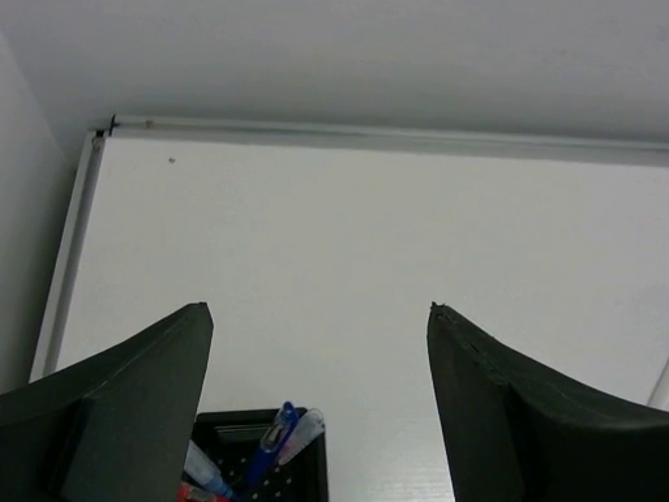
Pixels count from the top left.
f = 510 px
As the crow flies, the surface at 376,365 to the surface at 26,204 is 40.6 centimetres.
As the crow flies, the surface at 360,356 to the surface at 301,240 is 12.5 centimetres.
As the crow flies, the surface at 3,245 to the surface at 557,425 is 55.8 centimetres.
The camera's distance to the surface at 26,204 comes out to 54.1 centimetres.
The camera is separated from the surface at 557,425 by 6.3 centimetres.
